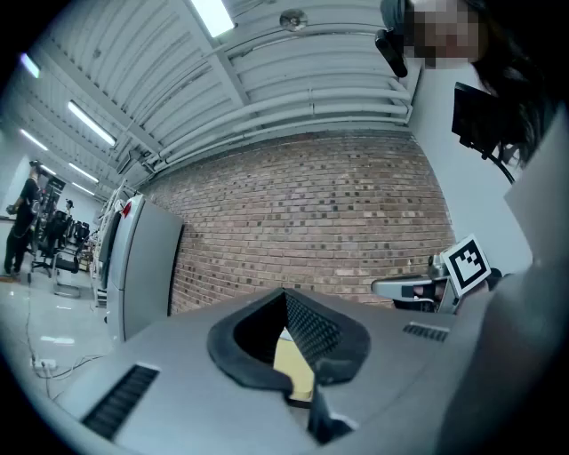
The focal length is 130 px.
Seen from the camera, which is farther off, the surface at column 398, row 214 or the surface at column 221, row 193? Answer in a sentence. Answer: The surface at column 221, row 193 lies farther out.
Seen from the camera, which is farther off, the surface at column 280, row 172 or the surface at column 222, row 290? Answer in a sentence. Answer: The surface at column 280, row 172 lies farther out.
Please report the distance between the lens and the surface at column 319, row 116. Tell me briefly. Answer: Roughly 124.1cm.
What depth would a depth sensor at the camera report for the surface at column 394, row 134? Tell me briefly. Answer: Depth: 108.4cm.
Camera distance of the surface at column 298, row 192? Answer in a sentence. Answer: I'd estimate 113.5cm.
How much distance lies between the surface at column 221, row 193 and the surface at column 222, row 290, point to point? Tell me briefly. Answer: Best guess: 99.6cm.
